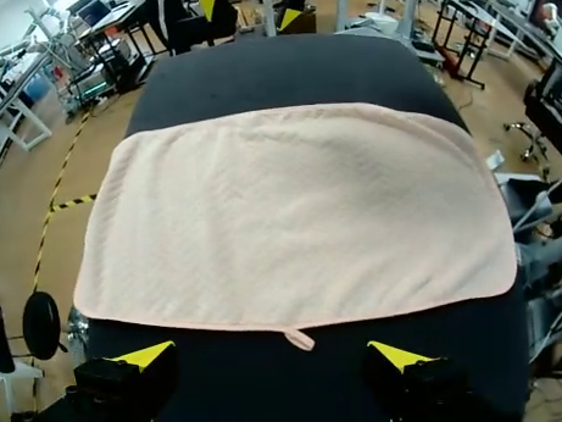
| towel visible | yes |
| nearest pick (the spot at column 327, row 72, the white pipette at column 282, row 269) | not found |
| the spot at column 315, row 135 depth (from camera) (centimetres) | 38.3 |
| farther one between the spot at column 177, row 150 and the spot at column 66, row 305 | spot at column 66, row 305 |
